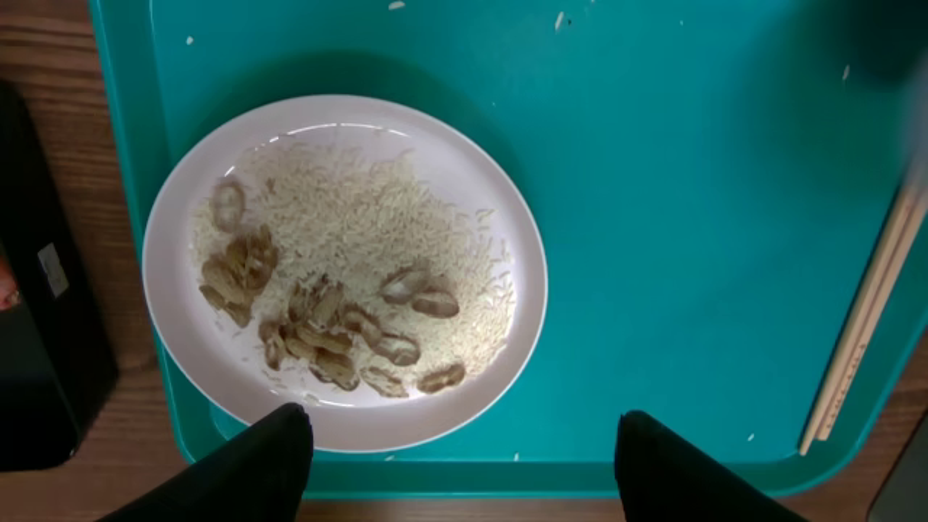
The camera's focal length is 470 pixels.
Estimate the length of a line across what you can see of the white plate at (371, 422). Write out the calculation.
Real size: about 18.4 cm
Edges: (154, 204), (536, 339)
Apparent size = sqrt((536 - 154)^2 + (339 - 204)^2) = 405 px
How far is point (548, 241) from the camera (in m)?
0.24
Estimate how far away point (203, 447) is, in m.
0.27
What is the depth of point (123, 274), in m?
0.23
